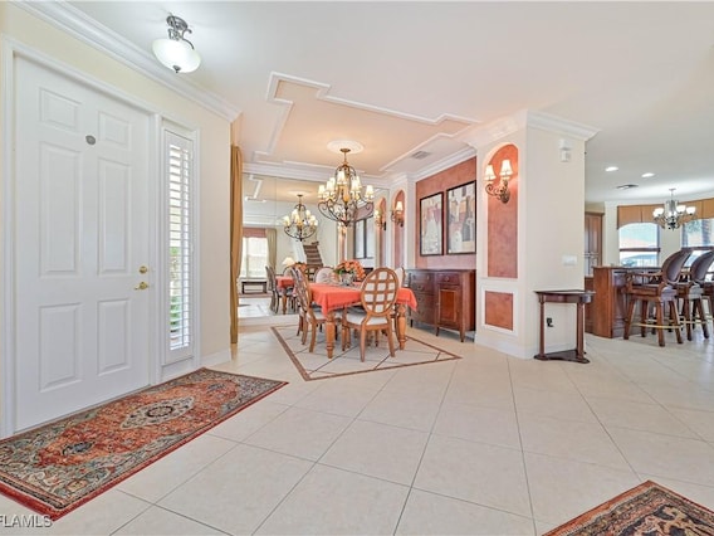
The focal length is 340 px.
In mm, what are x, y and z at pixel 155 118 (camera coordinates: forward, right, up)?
(2834, -1662, 1231)

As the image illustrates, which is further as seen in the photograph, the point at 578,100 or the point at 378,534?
the point at 578,100

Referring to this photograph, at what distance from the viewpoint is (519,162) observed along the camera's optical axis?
12.3ft

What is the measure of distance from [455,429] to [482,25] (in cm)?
266

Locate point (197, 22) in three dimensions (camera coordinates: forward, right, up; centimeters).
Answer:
(230, -107, 165)

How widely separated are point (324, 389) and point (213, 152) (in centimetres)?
254

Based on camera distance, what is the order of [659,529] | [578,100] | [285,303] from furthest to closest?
1. [285,303]
2. [578,100]
3. [659,529]

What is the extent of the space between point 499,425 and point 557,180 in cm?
303

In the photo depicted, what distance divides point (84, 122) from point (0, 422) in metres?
1.93

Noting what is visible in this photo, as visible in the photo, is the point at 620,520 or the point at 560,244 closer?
the point at 620,520

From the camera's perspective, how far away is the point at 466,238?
4962mm

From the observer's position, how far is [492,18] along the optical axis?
7.16ft

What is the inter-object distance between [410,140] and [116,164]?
3291 millimetres

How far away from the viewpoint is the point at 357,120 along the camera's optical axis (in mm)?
3853

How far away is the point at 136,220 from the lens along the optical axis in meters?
2.71

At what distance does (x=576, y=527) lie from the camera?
127 centimetres

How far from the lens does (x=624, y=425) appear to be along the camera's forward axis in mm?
2072

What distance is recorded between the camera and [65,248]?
2.29 metres

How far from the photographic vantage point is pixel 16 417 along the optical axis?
2.05 meters

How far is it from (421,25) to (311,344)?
3208 mm

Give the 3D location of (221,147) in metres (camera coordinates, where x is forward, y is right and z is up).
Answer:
(3.53, -1.39, 1.25)

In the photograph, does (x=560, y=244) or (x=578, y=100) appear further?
(x=560, y=244)

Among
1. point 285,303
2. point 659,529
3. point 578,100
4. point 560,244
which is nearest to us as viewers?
point 659,529
